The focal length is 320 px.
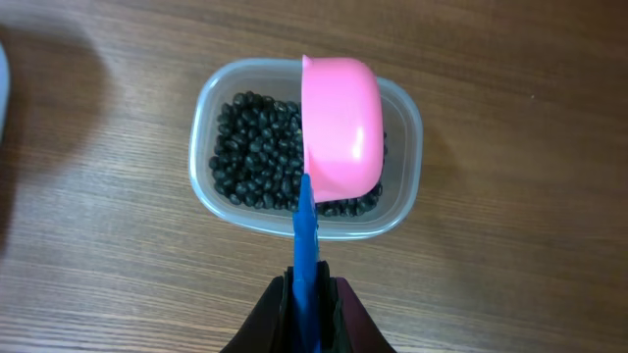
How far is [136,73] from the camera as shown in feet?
0.929

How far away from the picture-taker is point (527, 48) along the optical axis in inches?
12.66

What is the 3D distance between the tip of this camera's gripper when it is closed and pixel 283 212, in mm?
157

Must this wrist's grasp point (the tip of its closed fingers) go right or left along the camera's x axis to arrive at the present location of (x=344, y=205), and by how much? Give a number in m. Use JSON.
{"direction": "right", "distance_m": 0.027}

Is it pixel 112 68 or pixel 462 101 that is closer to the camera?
pixel 112 68

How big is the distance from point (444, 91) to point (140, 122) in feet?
0.938

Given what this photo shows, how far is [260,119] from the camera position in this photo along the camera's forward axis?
245 mm

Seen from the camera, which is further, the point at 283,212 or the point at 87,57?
the point at 87,57

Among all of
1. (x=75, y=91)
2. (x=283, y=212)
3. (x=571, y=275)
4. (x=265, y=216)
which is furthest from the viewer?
(x=571, y=275)

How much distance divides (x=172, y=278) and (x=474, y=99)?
0.330 m

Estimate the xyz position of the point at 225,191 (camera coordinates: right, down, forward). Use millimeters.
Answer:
(-61, 11, 228)

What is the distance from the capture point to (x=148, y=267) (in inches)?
10.82

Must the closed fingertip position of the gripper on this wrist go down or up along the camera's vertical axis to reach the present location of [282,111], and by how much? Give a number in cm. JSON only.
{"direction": "up", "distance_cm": 8.5}

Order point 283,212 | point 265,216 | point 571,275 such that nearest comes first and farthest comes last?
point 265,216 < point 283,212 < point 571,275

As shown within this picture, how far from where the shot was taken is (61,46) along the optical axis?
27.8 centimetres

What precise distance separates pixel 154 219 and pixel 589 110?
439 millimetres

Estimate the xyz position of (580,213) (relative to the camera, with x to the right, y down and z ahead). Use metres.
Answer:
(0.271, 0.038, 0.317)

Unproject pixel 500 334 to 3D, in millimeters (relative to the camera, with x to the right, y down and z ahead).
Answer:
(182, 152, 302)

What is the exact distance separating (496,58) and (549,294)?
240mm

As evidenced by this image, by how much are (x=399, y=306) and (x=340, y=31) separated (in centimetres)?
26.5

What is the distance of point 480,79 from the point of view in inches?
12.39

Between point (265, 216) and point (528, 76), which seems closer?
point (265, 216)

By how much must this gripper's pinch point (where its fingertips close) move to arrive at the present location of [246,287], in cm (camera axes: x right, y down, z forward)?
(-5.7, 6.5, 18.7)

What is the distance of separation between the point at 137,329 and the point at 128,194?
0.117 metres

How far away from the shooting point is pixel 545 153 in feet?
1.039

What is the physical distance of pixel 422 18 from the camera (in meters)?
0.312

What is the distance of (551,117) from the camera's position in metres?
0.320
